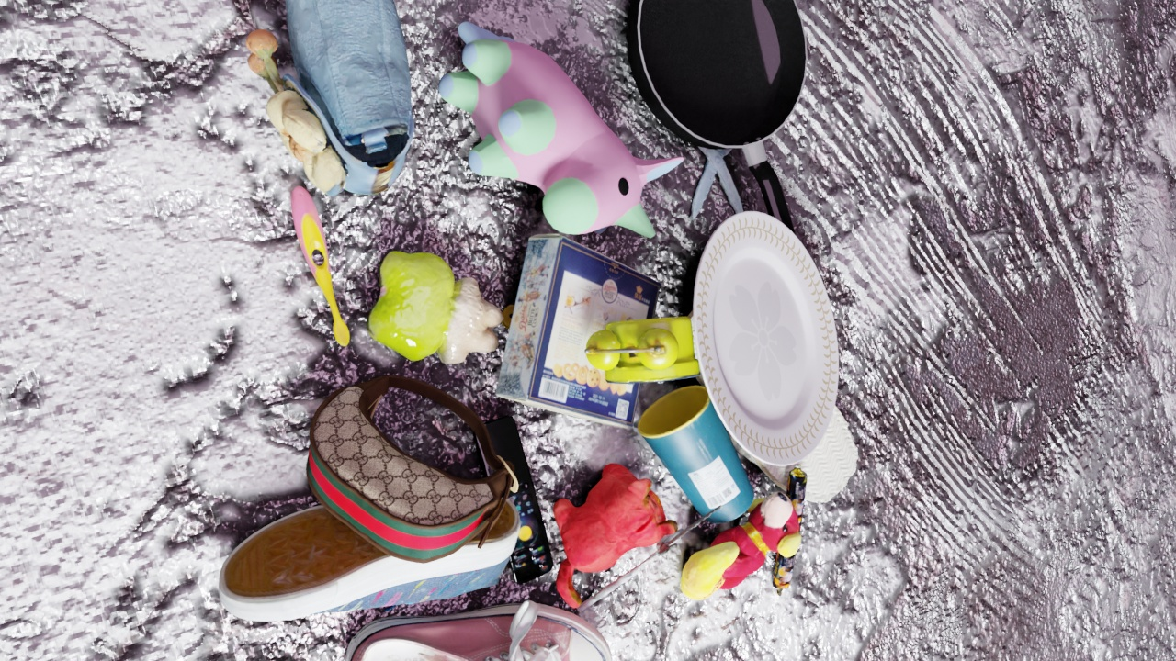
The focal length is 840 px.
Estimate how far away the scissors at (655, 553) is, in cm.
77.7
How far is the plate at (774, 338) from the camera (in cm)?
80.3
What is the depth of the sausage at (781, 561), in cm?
87.3
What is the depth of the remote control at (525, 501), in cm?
75.8
